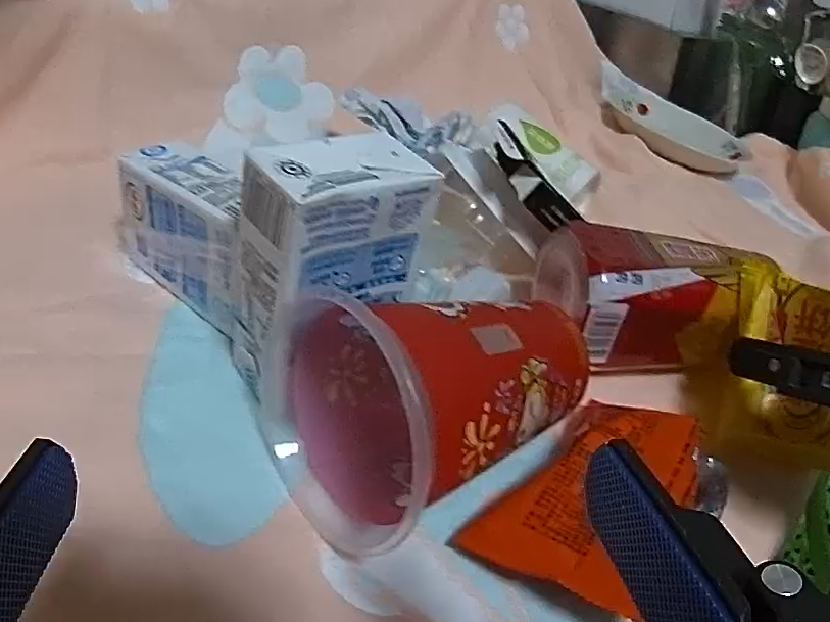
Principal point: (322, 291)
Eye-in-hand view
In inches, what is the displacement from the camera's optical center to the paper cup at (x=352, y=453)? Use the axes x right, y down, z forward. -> (0.3, 2.7, 8.8)
